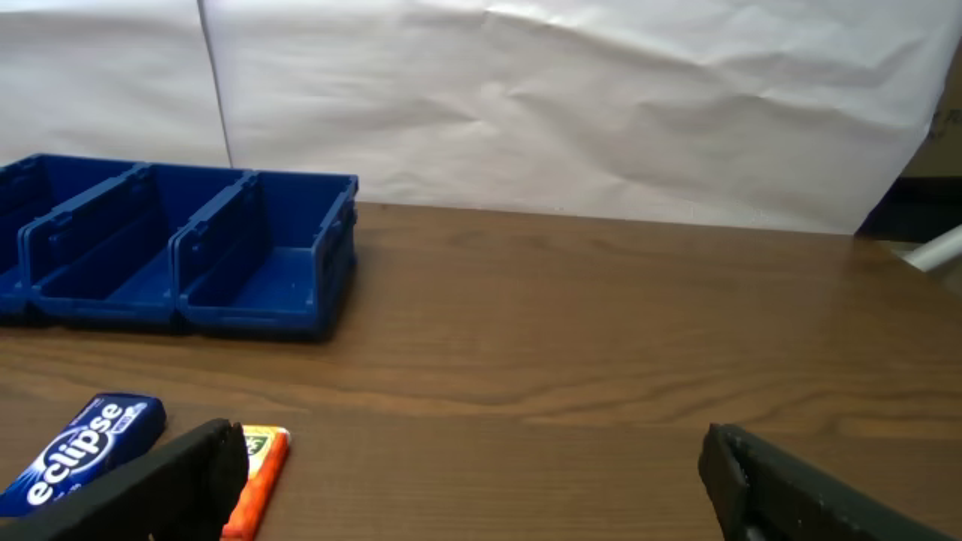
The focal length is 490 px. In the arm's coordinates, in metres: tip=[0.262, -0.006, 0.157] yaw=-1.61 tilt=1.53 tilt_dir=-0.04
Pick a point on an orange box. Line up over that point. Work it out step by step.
Orange box: at (268, 438)
Spot straight below the gripper: below the picture
Offset right in the picture ≈ -0.113 m
Offset up in the picture ≈ 0.120 m
Picture right, in the arm's axes = (cos(yaw), sin(yaw)) = (cos(-1.61), sin(-1.61)) = (-0.039, -0.999)
Picture up, in the arm's axes = (-sin(yaw), cos(yaw)) = (0.999, -0.039)
Move = offset right × picture right + offset up × picture up = -0.113 × (-0.039, -0.999) + 0.120 × (0.999, -0.039) = (0.124, 0.108) m
Goal = tip + move = (0.262, -0.006) + (0.124, 0.108) = (0.386, 0.102) m
Length of the move = √(0.124² + 0.108²) = 0.164 m
Lined up before moving (within 0.02 m)? 0.164 ≥ 0.02, so no
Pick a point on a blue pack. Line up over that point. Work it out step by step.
Blue pack: at (114, 429)
Spot straight below the gripper: below the picture
Offset right in the picture ≈ -0.192 m
Offset up in the picture ≈ 0.112 m
Picture right, in the arm's axes = (cos(yaw), sin(yaw)) = (cos(-1.61), sin(-1.61)) = (-0.039, -0.999)
Picture up, in the arm's axes = (-sin(yaw), cos(yaw)) = (0.999, -0.039)
Move = offset right × picture right + offset up × picture up = -0.192 × (-0.039, -0.999) + 0.112 × (0.999, -0.039) = (0.119, 0.187) m
Goal = tip + move = (0.262, -0.006) + (0.119, 0.187) = (0.381, 0.181) m
Length of the move = √(0.119² + 0.187²) = 0.222 m
Lined up before moving (within 0.02 m)? 0.222 ≥ 0.02, so no
